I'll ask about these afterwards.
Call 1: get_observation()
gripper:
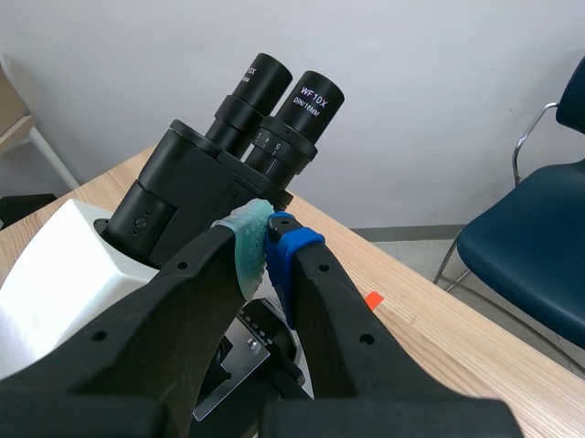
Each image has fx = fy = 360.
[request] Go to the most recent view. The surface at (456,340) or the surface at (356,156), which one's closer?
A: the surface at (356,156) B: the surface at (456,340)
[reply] B
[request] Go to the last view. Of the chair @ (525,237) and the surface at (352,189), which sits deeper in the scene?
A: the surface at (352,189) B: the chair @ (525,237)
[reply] A
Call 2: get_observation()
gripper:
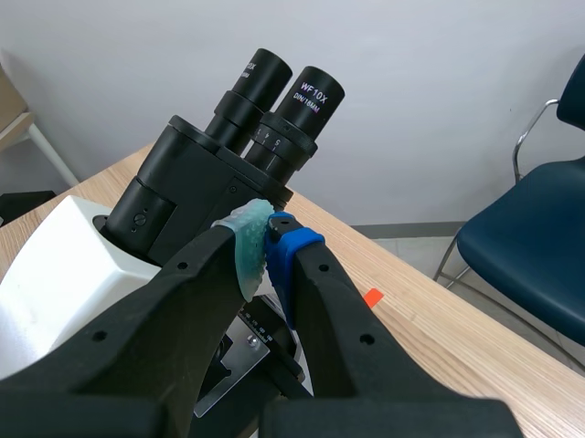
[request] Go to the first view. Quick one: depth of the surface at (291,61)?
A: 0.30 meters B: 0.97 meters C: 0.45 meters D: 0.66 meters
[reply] B
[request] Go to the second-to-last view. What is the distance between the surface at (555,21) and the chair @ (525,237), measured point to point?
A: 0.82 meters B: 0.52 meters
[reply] B
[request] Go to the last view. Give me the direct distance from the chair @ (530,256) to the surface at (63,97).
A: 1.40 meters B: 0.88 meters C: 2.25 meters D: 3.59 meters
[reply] A
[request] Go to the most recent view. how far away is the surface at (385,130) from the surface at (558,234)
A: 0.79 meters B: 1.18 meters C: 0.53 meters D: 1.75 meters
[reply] C
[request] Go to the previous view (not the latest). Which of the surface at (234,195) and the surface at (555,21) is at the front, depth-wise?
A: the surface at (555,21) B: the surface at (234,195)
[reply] B
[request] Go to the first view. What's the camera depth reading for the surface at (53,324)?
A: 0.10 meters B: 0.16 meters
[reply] B
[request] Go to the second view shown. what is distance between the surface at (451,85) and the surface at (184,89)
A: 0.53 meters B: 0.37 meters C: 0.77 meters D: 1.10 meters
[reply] C
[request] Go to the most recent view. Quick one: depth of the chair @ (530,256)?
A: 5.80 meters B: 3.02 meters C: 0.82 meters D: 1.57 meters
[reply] C
